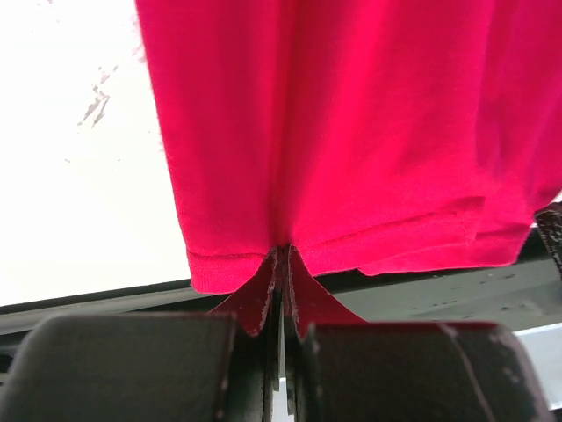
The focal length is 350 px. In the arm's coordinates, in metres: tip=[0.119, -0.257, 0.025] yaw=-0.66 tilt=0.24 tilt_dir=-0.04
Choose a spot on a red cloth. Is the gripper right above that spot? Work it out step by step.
Red cloth: at (351, 132)
Going straight down, the gripper lands at: (279, 244)
Error right in the image ~ 0.028 m
Error up in the image ~ 0.050 m
Image right, in the arm's axes = (cos(yaw), sin(yaw)) = (cos(-0.66), sin(-0.66)) = (0.790, -0.613)
Image up, in the arm's axes = (-sin(yaw), cos(yaw)) = (0.613, 0.790)
Move = error right * image right + error up * image up = 0.028 * (0.790, -0.613) + 0.050 * (0.613, 0.790) = (0.053, 0.022) m
Target = tip + move = (0.119, -0.257) + (0.053, 0.022) = (0.172, -0.235) m
Distance to move = sqrt(0.053**2 + 0.022**2) = 0.057 m
Lined up (within 0.02 m)? 0.057 >= 0.02, so no
